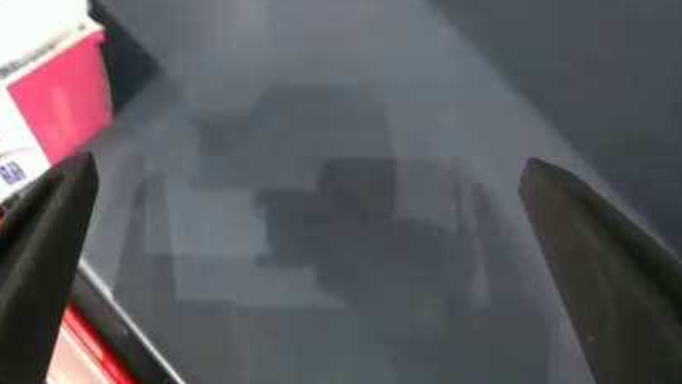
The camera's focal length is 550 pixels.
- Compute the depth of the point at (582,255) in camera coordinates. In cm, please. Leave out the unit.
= 11
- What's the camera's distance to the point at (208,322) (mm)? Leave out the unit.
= 167
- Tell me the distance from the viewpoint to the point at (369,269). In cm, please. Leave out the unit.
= 19
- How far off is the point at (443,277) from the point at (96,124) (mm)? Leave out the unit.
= 129
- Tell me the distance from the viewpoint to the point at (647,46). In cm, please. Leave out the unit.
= 26
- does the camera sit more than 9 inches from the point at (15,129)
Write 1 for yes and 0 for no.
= 0
